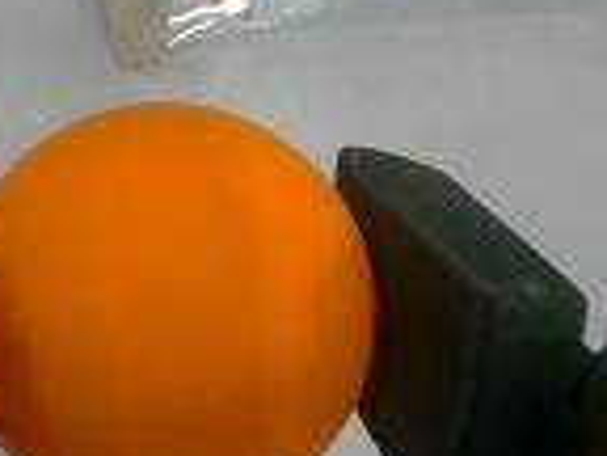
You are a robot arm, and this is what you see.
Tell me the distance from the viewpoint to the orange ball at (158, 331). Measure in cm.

About 9 cm.

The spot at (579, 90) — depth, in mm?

About 258 mm.

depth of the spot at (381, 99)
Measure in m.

It's roughly 0.25 m from the lens.

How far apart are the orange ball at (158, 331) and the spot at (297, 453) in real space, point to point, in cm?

Close to 2 cm.

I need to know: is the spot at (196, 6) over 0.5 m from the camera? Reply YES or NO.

NO

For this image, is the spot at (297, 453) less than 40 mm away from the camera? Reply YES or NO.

NO

